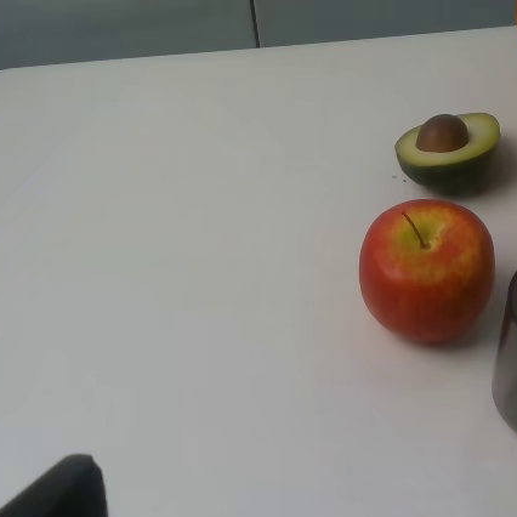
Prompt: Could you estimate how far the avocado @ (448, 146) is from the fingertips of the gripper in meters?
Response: 0.404

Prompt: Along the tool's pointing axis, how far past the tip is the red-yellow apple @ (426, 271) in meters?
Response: 0.270

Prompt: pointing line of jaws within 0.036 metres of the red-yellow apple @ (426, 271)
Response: No.

